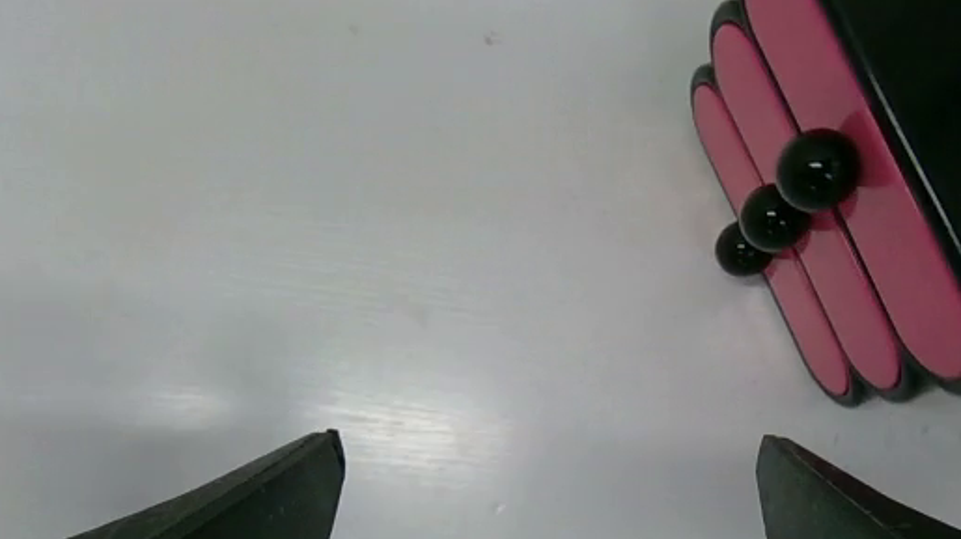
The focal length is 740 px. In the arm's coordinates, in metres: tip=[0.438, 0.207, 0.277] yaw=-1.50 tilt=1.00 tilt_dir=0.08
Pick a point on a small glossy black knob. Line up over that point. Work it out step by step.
Small glossy black knob: at (821, 161)
Going straight down, the gripper lands at: (569, 454)
Offset right in the picture ~ 0.092 m
Offset up in the picture ~ 0.104 m
Picture right, in the arm's axes = (cos(yaw), sin(yaw)) = (cos(-1.50), sin(-1.50)) = (0.071, -0.997)
Picture up, in the arm's axes = (-sin(yaw), cos(yaw)) = (0.997, 0.071)
Move = offset right * picture right + offset up * picture up = 0.092 * (0.071, -0.997) + 0.104 * (0.997, 0.071) = (0.110, -0.084) m
Goal = tip + move = (0.438, 0.207) + (0.110, -0.084) = (0.548, 0.123) m
Length of the move = sqrt(0.110**2 + (-0.084)**2) = 0.138 m
Lined up already (within 0.02 m)? 0.138 >= 0.02, so no
